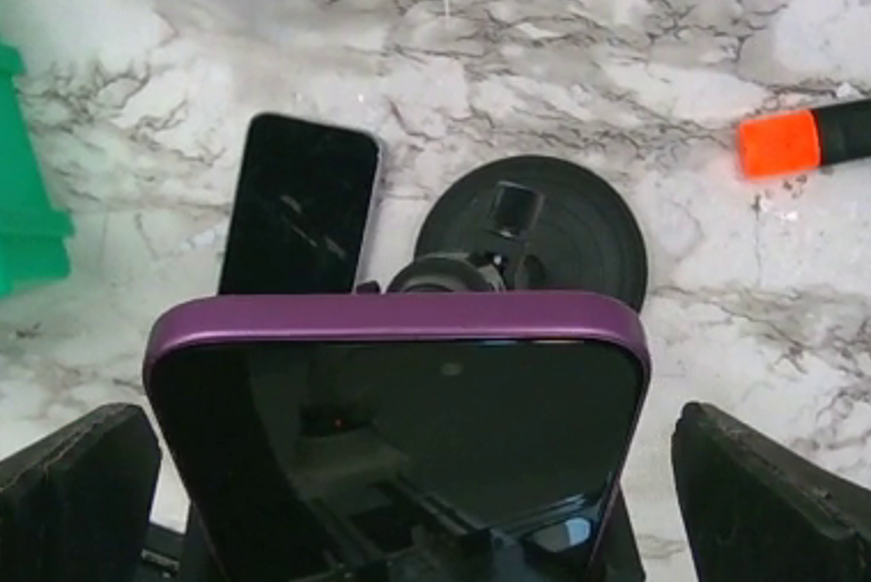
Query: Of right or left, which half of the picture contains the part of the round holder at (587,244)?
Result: right
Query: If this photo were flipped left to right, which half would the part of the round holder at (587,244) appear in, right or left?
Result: left
